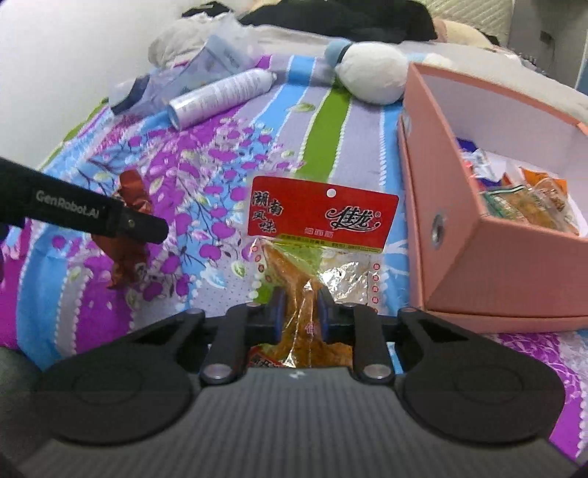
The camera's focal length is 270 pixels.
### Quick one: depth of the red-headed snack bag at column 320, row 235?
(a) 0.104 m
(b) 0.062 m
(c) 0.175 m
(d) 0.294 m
(c) 0.175 m

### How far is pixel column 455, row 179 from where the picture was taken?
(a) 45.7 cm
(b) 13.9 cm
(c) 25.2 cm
(b) 13.9 cm

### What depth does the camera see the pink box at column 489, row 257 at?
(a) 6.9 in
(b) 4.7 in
(b) 4.7 in

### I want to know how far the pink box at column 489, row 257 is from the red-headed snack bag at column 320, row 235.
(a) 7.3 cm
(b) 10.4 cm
(b) 10.4 cm

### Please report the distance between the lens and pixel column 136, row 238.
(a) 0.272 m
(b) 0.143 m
(b) 0.143 m

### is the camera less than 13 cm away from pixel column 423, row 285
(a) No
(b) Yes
(a) No

